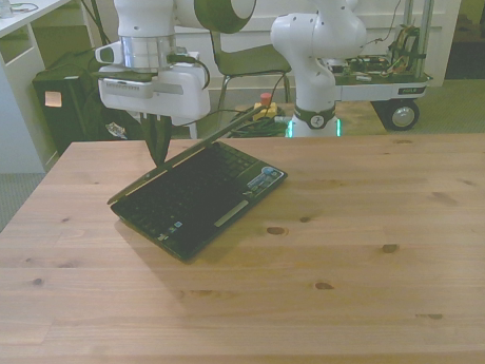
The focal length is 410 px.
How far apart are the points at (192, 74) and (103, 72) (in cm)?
16.6
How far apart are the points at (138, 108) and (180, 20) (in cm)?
15.8
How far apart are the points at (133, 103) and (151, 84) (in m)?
0.05
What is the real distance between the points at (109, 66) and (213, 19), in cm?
19.2
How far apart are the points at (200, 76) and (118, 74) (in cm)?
14.8
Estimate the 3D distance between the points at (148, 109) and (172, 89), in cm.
6.2
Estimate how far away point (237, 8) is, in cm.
60.9
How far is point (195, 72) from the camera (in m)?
0.63
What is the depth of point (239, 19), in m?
0.62
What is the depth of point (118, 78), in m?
0.68
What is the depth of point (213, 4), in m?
0.60
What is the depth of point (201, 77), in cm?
63.2
